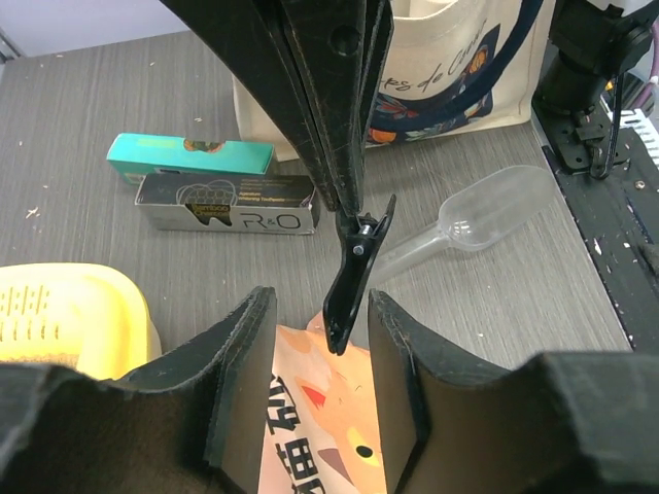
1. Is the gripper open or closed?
The gripper is open, with a gap between its two fingers.
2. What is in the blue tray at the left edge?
The tray at the left edge is yellow, not blue, and no items can be seen in the part that shows.
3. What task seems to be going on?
The gripper seems to be reaching for the orange packet on the table, though the photo alone can't confirm it.
4. How far is the dark box seen at column 228, row 203 displaced sideways from the gripper fingers? (in inches) Reply in plain English.
For the dark box seen at column 228, row 203: 3.8 in to the left.
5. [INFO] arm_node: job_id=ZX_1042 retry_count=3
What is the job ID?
The job ID is ZX_1042.
